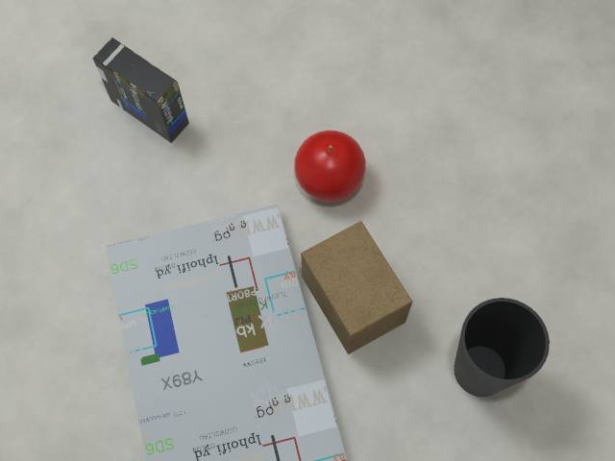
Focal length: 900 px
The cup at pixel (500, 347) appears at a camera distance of 0.805 meters.
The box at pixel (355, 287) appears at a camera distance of 0.773 meters.
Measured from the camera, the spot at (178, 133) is 0.900 meters away.
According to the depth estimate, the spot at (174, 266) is 0.833 meters from the camera.
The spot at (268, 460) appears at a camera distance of 0.770 meters.
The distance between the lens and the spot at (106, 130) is 0.908 meters.
